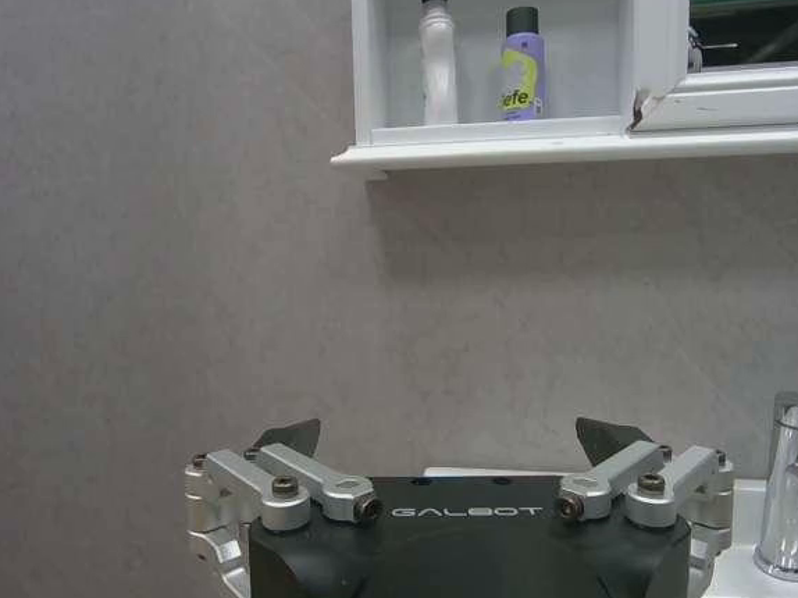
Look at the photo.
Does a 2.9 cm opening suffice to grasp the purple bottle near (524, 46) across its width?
no
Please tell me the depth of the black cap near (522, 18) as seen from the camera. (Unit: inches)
Looks like 21.0 in.
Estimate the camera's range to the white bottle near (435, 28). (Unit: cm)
Somewhere near 54.9 cm.
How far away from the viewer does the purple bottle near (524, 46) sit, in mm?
532 mm from the camera.
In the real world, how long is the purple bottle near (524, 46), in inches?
4.3 in end to end.
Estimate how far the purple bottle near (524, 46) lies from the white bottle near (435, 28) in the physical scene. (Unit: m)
0.092 m or so.
